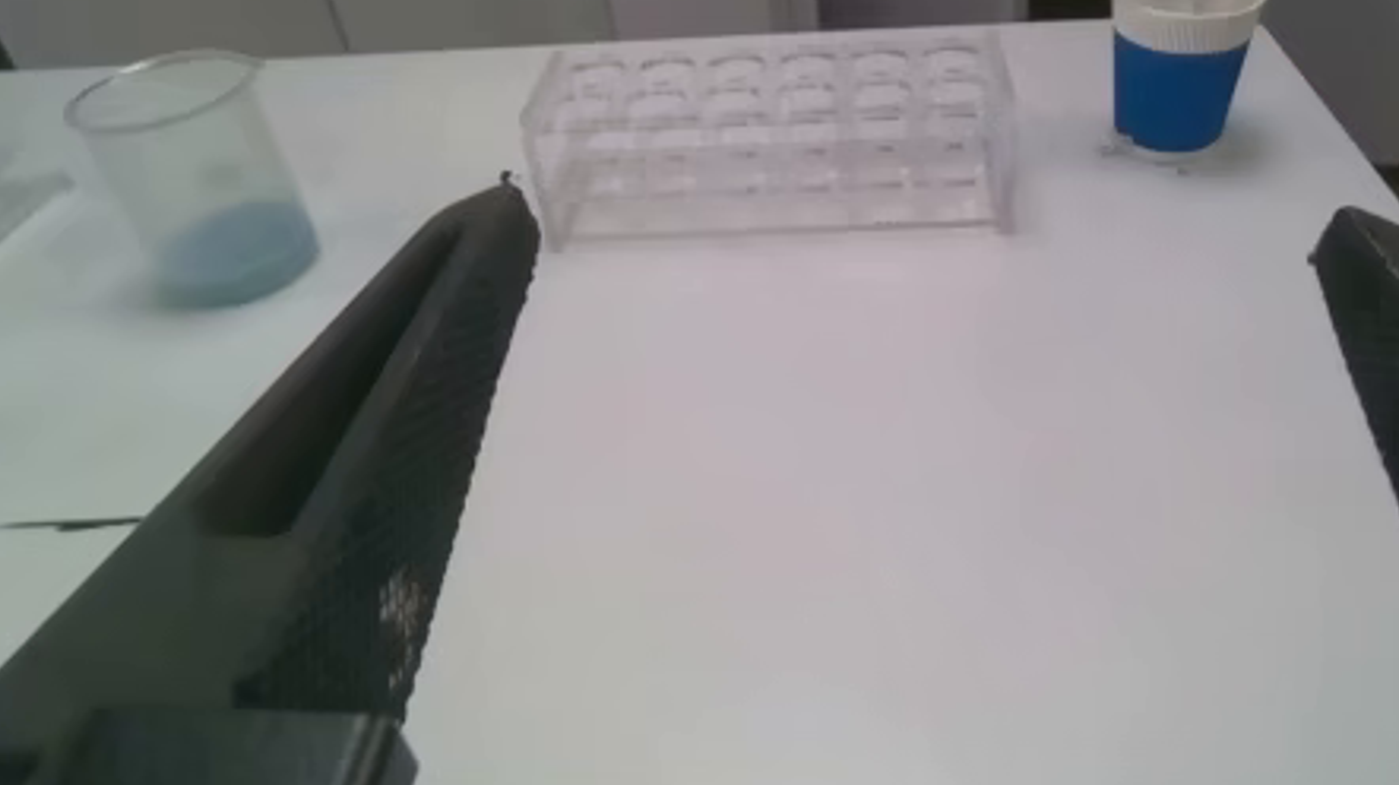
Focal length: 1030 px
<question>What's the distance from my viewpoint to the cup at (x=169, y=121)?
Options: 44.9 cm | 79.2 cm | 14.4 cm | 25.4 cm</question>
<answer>44.9 cm</answer>
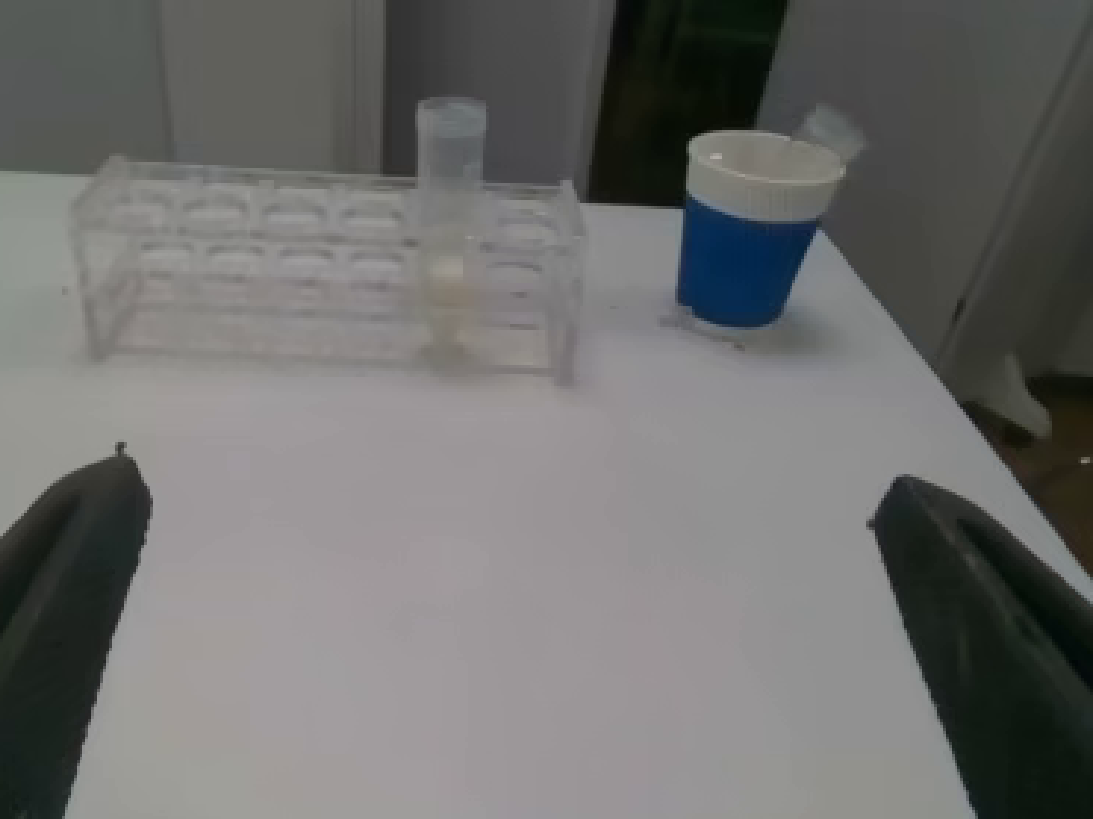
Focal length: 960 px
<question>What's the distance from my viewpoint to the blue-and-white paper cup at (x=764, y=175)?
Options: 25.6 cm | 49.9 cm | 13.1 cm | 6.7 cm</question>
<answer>49.9 cm</answer>
